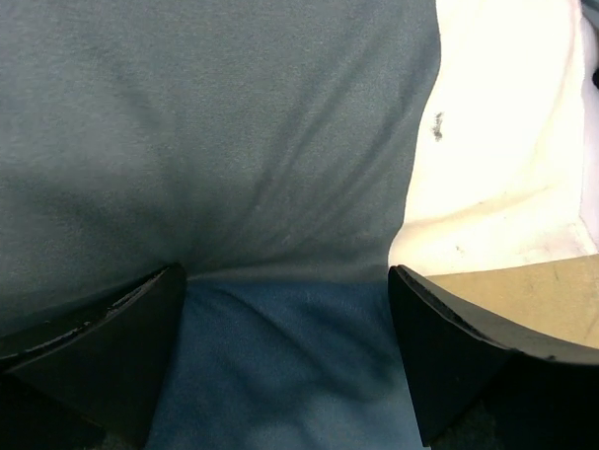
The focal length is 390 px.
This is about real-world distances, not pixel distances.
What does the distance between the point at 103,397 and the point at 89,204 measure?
0.164 ft

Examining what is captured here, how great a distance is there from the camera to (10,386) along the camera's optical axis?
6.2 centimetres

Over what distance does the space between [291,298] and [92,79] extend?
0.318ft

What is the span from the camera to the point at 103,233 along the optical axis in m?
0.110

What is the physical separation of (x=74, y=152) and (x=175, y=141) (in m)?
0.027

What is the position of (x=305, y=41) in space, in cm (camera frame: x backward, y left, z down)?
(-12.6, -0.2, -5.9)

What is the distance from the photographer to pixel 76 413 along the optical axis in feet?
0.260

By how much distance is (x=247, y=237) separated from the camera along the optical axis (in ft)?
0.453

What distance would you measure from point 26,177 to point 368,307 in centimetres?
12.3

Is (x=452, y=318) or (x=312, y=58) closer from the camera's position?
(x=452, y=318)

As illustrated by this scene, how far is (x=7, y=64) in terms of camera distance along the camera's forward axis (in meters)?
0.094

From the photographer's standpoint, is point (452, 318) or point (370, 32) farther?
point (370, 32)

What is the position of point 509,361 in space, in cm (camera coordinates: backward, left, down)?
(-6.4, -3.5, 2.3)

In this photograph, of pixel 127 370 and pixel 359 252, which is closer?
pixel 127 370

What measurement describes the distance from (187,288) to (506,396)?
10.3 centimetres

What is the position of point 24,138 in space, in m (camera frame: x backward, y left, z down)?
(-0.096, 0.069, -0.022)

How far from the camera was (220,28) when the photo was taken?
11.5cm

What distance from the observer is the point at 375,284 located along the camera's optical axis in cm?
16.3

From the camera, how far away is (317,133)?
13.8cm

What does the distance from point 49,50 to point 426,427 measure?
0.462ft

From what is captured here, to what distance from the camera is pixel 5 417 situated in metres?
0.061
